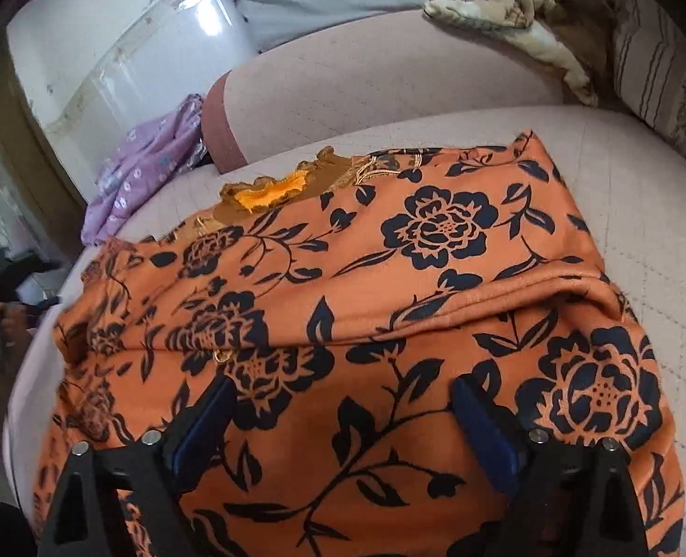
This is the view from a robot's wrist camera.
[INFO] the purple garment depth value: 20.2 in.
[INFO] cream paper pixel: Not in this picture.
[INFO] larger camera distance the spot at pixel (471,114) or the spot at pixel (433,304): The spot at pixel (471,114).
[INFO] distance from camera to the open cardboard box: Not in the image.
